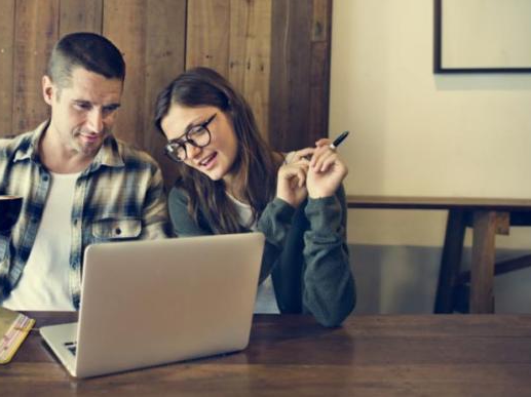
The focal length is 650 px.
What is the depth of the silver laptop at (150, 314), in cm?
107.3
